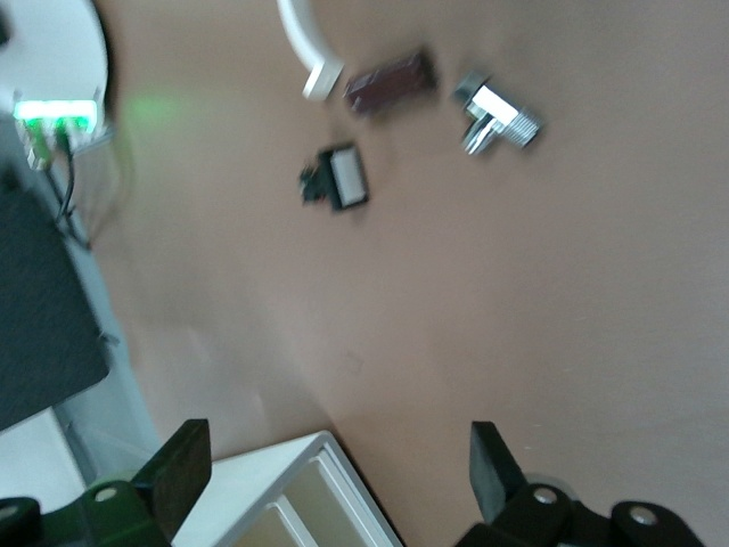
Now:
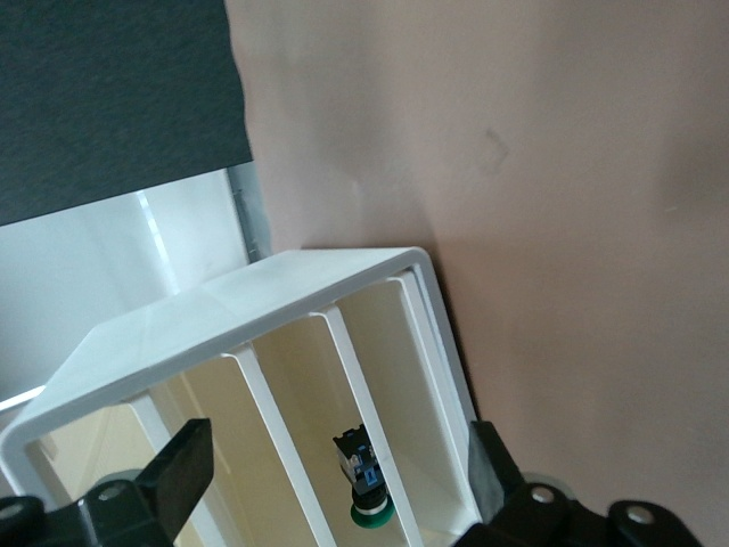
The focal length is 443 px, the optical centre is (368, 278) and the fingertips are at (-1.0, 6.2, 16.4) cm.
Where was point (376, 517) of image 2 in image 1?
out of view
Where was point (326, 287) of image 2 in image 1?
[274, 482]
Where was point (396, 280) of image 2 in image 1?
[316, 459]
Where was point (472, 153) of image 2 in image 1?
[341, 364]
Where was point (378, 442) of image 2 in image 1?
out of view
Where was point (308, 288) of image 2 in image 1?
[257, 489]
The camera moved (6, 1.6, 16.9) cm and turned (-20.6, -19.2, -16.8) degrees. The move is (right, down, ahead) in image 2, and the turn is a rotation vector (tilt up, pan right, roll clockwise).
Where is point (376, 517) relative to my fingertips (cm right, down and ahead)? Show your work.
Same point in image 1: out of view, so can't triangulate
Depth by eye ≈ 36.7 cm
Right of the camera ≈ 0.7 cm
Down from the camera ≈ 20.0 cm
From the fingertips = (right, down, depth) − fingertips = (0.7, 20.0, 36.7) − (-1.0, 6.2, 16.4) = (1.7, 13.8, 20.3) cm
Between the fingers? no
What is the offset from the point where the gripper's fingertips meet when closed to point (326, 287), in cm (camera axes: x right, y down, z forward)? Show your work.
Same point in image 1: (274, 482)
Lens distortion: small
Corrected for the turn = (274, 482) rotated by (20.6, 19.2, 16.8) degrees = (398, 297)
Parallax in x = 398 − 326 = 72 px
Pixels from centre = 398 − 368 = 30 px
Depth = (focal length × move right − pixels from centre × move ahead) / parallax = (443 × 6 − 30 × 16.9) / 72 = (2658 − 507) / 72 = 2151 / 72 = 29.9 cm
Right of the camera = (x − centre x) × depth / focal length = (326 − 368) × 29.9 / 443 = -2.8 cm
Down from the camera = (y − centre y) × depth / focal length = (287 − 278) × 29.9 / 443 = 0.6 cm
From the fingertips = (right, down, depth) − fingertips = (-2.8, 0.6, 29.9) − (-1.0, 6.2, 16.4) = (-1.8, -5.6, 13.5) cm
Between the fingers? no
